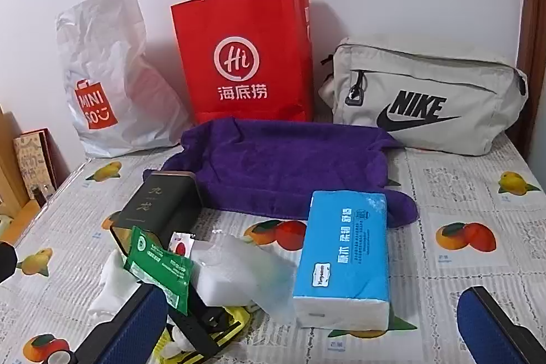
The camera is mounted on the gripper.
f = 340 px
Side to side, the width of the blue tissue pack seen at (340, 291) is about 0.085 metres.
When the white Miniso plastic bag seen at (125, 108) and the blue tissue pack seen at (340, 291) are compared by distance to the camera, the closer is the blue tissue pack.
